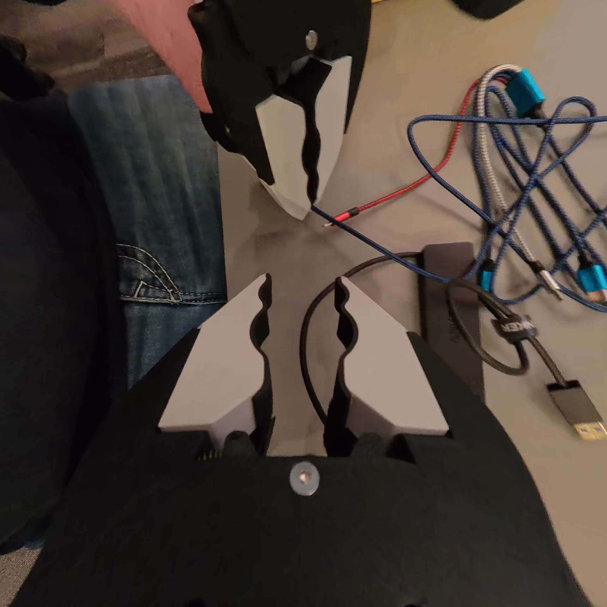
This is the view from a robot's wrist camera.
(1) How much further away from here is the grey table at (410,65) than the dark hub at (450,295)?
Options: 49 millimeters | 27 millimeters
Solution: 49 millimeters
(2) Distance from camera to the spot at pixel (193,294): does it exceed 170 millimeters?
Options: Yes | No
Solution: Yes
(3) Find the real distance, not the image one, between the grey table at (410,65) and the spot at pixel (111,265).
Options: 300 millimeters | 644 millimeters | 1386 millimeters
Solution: 300 millimeters
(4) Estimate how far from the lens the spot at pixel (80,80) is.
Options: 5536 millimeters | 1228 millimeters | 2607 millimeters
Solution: 1228 millimeters
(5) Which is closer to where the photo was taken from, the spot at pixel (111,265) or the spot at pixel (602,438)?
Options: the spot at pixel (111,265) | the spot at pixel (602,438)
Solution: the spot at pixel (602,438)
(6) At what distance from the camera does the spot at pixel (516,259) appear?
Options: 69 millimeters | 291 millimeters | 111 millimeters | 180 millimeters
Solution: 180 millimeters
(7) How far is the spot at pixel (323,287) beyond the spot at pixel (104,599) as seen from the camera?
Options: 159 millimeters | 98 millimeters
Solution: 159 millimeters
